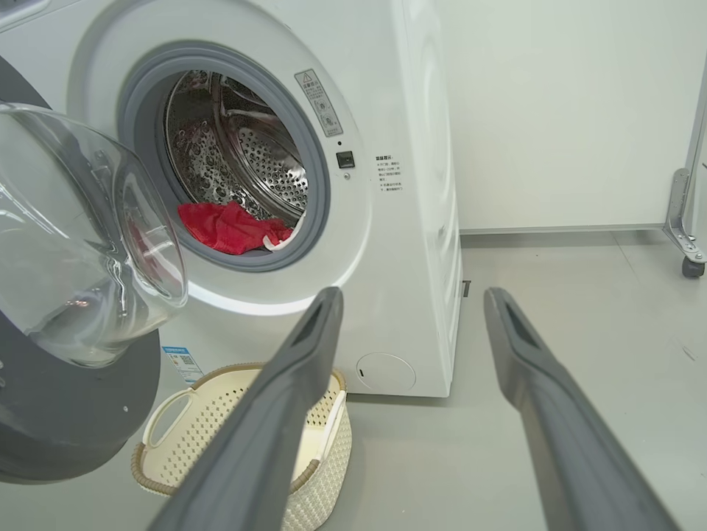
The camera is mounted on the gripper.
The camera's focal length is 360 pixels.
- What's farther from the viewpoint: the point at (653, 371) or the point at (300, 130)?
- The point at (653, 371).
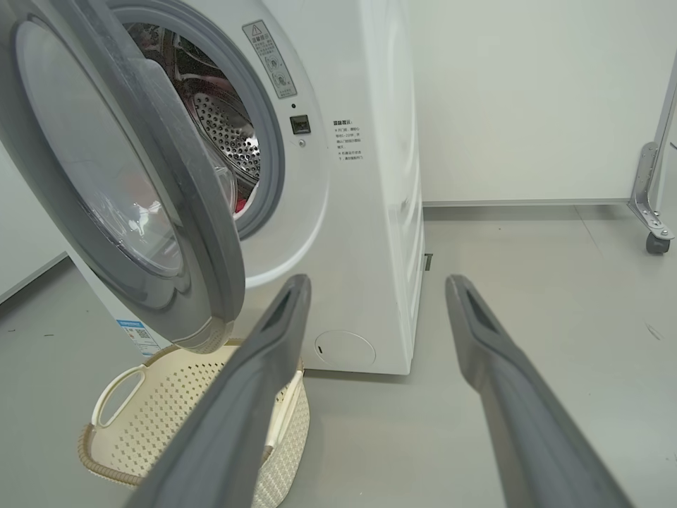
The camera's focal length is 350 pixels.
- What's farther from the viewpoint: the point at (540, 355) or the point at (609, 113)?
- The point at (609, 113).
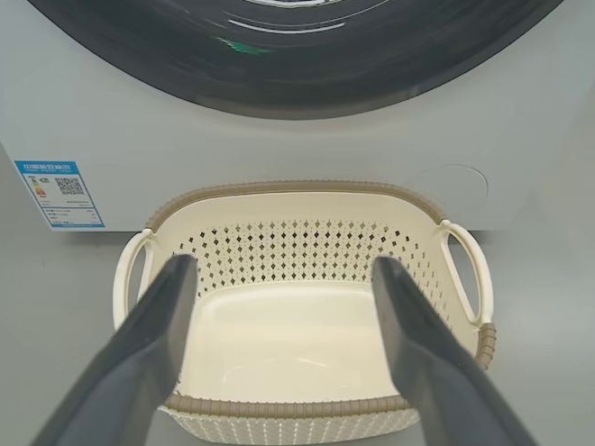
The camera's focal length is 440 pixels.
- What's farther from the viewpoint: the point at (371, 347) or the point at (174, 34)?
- The point at (371, 347).
